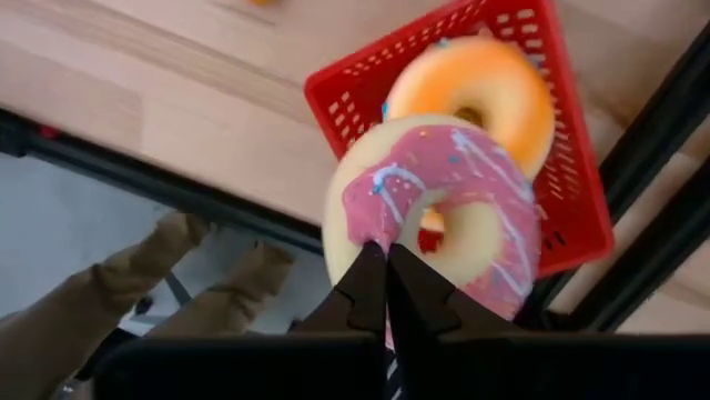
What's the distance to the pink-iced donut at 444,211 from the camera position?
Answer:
13.5cm.
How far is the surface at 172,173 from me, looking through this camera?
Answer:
26.4cm.
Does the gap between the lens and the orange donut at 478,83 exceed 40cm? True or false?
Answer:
False.
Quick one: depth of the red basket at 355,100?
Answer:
18.6cm.
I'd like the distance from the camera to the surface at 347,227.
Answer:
10.9cm.
